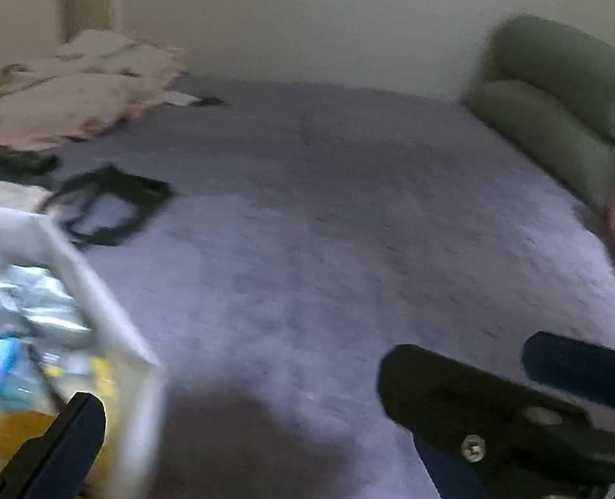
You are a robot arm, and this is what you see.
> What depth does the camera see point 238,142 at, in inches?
Its depth is about 27.7 inches.
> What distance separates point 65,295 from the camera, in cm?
Approximately 24.9 centimetres.
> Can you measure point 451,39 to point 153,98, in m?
It comes to 0.905 metres.
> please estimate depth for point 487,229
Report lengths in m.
Roughly 0.567 metres from the viewpoint.
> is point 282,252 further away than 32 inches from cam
no
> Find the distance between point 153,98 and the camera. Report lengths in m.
Looks like 0.877 metres.
